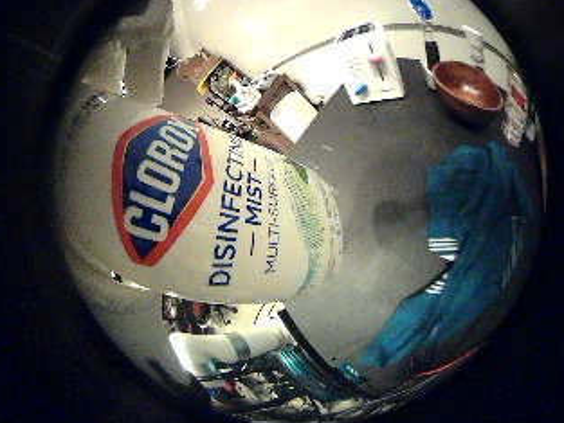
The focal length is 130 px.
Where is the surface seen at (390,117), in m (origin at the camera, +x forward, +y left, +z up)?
(0.210, -0.267, 0.217)

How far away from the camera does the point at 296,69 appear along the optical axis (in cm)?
64.8

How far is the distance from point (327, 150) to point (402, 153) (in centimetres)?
20.1

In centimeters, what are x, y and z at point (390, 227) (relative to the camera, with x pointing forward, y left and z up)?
(19.8, -18.8, -3.9)

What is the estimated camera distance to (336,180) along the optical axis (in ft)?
0.980

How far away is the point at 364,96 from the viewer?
0.238 metres

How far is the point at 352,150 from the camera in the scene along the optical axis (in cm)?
28.0

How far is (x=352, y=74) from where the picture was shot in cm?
19.3

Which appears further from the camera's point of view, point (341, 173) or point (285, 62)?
point (285, 62)

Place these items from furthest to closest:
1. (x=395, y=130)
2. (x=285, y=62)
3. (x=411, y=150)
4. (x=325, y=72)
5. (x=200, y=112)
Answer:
(x=200, y=112) > (x=285, y=62) > (x=325, y=72) > (x=395, y=130) > (x=411, y=150)

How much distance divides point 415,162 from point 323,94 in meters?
1.005

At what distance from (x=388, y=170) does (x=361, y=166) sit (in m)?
0.062

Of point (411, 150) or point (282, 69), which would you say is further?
point (282, 69)

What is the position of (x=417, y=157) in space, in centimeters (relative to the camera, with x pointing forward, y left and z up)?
(16.7, -26.3, 8.9)

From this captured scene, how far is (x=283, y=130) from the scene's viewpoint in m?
0.867

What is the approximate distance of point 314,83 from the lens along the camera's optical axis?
698 millimetres

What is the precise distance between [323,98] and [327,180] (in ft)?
3.177

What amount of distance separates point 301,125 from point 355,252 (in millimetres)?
874

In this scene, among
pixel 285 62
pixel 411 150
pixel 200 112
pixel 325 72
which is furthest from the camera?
pixel 200 112

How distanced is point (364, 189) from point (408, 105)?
0.263 meters

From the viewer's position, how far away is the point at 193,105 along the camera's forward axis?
3300mm

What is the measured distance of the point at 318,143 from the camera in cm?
36.7

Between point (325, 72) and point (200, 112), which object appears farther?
point (200, 112)
